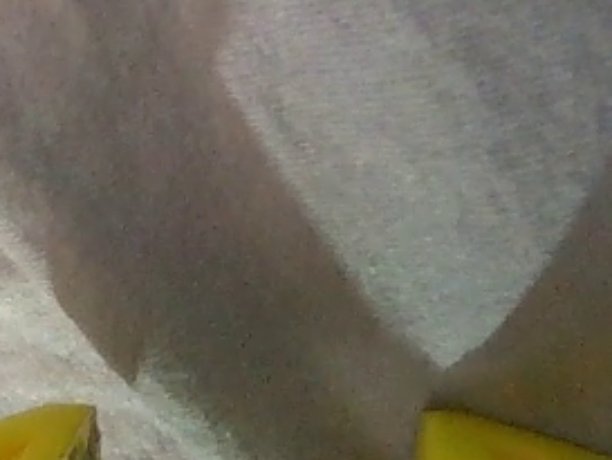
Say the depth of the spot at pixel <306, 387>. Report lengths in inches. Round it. ~4 in
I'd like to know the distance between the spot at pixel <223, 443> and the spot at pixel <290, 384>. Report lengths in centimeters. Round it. ~1 cm
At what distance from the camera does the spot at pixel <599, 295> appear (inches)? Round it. ~3 in
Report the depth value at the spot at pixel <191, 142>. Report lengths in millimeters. ~85 mm
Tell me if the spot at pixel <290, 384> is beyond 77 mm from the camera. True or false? true
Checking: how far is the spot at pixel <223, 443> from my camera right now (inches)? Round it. ~4 in
